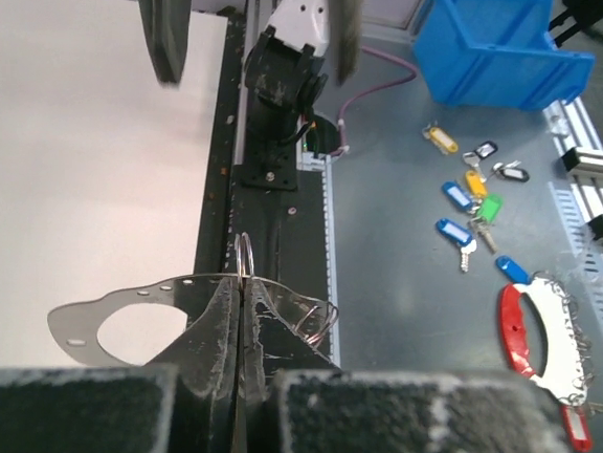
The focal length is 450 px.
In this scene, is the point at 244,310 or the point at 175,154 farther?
the point at 175,154

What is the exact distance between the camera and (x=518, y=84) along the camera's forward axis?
727mm

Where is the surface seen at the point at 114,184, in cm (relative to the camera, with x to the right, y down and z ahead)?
(-22.6, -5.2, 52.2)

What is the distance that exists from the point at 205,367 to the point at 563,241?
2.242 feet

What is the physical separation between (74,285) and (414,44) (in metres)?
0.676

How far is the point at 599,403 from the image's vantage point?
53.5 centimetres

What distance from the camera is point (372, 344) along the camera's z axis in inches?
19.58

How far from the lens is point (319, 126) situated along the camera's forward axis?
0.649 meters

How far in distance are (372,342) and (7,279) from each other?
0.392 metres

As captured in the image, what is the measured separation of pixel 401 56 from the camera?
787 millimetres

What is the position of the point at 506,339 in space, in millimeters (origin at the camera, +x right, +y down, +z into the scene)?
(231, 128, 540)

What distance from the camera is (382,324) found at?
0.514 metres

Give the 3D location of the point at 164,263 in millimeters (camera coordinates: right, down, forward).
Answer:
(-153, 41, 488)

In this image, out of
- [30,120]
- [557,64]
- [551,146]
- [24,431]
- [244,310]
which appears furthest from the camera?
[551,146]

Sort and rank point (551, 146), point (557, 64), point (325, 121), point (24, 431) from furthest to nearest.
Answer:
point (551, 146) → point (557, 64) → point (325, 121) → point (24, 431)

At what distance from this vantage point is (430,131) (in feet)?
2.285

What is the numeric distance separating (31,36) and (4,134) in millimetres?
189

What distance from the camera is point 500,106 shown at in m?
0.775

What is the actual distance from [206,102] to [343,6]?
22.15 inches

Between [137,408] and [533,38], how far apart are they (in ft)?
3.083

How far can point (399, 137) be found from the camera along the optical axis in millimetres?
680

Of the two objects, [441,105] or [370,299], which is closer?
[370,299]
